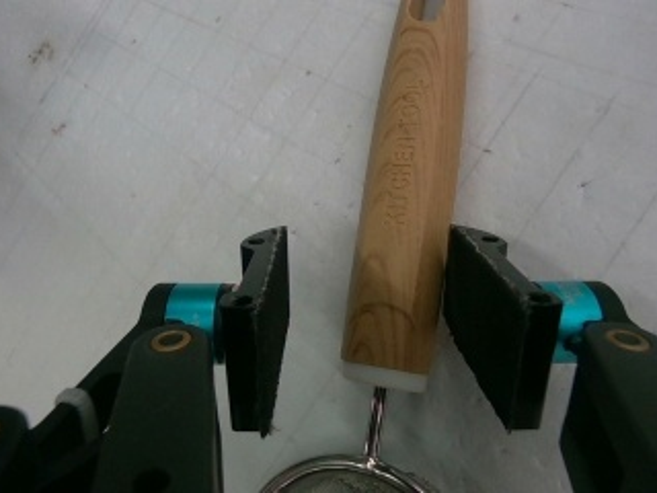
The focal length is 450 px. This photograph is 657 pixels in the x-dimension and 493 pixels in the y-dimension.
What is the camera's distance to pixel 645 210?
0.10 metres

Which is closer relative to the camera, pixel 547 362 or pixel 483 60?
pixel 547 362

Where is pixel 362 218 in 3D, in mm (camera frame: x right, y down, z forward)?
(9, -7, 113)

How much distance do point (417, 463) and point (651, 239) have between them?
7.4 centimetres

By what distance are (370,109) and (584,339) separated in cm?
9.3

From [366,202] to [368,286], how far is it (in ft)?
0.07

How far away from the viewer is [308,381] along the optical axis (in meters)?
0.12

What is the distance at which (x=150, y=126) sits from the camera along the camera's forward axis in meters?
0.18

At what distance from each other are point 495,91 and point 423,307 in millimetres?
64

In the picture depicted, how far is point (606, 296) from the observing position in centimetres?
7.6

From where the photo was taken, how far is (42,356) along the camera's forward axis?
173 millimetres

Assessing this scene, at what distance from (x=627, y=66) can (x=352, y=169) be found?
74 millimetres

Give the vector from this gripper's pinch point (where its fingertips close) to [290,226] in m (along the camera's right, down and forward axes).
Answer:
(-0.019, -0.012, 0.027)

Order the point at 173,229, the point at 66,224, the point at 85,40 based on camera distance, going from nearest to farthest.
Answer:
the point at 173,229, the point at 66,224, the point at 85,40

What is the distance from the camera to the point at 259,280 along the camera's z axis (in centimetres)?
7.7

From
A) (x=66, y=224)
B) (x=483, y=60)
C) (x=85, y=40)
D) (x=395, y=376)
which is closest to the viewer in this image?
(x=395, y=376)

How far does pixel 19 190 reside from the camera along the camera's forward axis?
0.21 m

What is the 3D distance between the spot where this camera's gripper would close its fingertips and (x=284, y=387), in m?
0.04

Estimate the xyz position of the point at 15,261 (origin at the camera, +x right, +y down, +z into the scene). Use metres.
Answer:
(-0.139, 0.007, 0.195)

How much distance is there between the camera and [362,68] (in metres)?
0.14

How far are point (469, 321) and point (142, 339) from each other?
5.8cm

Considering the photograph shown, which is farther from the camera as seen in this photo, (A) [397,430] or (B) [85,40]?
(B) [85,40]

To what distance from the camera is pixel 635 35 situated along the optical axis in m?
0.11

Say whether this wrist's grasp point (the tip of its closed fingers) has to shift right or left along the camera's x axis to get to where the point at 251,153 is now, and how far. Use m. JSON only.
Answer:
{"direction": "left", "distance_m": 0.034}

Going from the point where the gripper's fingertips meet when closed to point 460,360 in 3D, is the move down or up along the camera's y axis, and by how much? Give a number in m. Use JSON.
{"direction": "down", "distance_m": 0.022}

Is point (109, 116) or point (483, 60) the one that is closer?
point (483, 60)

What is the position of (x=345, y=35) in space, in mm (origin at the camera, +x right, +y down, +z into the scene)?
(6, -70, 148)
